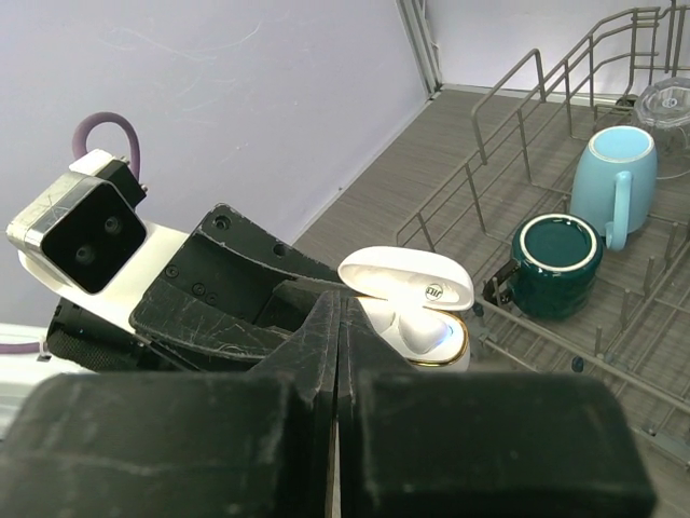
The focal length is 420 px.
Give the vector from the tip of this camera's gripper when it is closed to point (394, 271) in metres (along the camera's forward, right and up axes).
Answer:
(0.013, 0.021, 0.013)

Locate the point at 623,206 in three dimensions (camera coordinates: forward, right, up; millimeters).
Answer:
(427, 283, 53)

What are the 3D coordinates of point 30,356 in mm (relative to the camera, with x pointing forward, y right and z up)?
(299, -226, -70)

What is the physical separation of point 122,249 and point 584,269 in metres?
0.379

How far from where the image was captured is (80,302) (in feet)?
0.640

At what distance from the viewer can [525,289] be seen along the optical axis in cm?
43.2

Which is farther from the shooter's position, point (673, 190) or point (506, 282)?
point (673, 190)

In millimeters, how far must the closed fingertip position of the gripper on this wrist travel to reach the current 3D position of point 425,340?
32

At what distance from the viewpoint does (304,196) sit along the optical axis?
2.728ft

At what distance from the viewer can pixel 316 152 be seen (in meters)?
0.808

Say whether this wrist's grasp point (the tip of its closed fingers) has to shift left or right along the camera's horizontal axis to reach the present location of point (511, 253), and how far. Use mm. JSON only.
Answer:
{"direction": "right", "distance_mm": 171}

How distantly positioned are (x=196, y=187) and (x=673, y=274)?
2.158 ft

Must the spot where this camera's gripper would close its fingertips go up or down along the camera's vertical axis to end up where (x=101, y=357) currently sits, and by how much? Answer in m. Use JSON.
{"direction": "down", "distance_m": 0.040}

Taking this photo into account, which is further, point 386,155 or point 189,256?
point 386,155

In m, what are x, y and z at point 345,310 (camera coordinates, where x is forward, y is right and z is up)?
(0.125, 0.000, -0.015)

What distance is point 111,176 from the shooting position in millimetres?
196

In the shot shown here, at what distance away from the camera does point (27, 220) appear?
16.6 cm

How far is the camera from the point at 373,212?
0.726 m

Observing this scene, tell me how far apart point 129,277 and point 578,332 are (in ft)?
1.481

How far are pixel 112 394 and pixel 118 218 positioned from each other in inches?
6.97

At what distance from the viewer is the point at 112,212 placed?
0.602ft

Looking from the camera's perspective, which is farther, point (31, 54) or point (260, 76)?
point (260, 76)

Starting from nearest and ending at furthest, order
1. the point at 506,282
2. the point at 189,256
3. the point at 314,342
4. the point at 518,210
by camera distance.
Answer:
1. the point at 314,342
2. the point at 189,256
3. the point at 506,282
4. the point at 518,210

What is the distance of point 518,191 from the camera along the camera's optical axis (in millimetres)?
623

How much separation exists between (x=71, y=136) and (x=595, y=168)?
0.640m

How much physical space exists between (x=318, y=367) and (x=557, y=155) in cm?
65.8

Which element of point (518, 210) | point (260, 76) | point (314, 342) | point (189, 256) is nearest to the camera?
point (314, 342)
